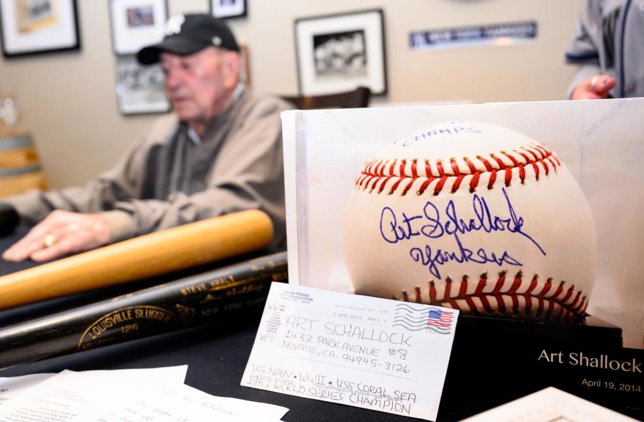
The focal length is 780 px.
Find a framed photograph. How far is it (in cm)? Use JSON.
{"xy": [341, 53], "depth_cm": 254.3}
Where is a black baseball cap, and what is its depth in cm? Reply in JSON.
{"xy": [189, 37], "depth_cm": 202.3}
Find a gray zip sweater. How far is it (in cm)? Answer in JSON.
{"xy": [184, 174], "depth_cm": 209.5}
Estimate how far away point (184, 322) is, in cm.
116.3
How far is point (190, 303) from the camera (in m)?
1.160
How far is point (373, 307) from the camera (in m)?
1.031
